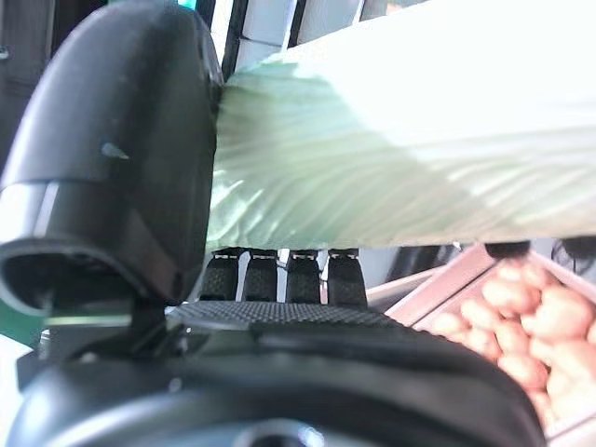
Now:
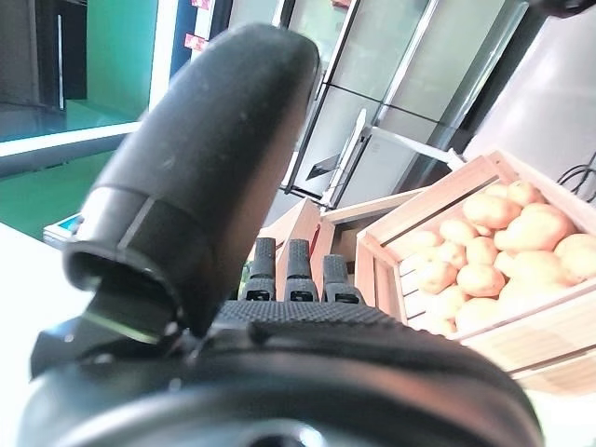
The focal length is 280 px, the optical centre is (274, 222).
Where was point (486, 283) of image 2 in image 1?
[531, 375]
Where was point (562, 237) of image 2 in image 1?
[590, 321]
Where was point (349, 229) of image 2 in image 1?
hidden
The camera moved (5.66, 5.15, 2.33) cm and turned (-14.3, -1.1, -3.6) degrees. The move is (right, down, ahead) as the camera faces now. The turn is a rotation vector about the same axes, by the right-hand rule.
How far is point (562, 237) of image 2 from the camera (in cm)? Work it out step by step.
Same point in image 1: (590, 321)
Lens distortion: too large to triangulate
Estimated depth ≈ 40.7 cm
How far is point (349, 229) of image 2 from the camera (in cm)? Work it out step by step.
Same point in image 1: hidden, so can't triangulate
Estimated depth ≈ 82.1 cm
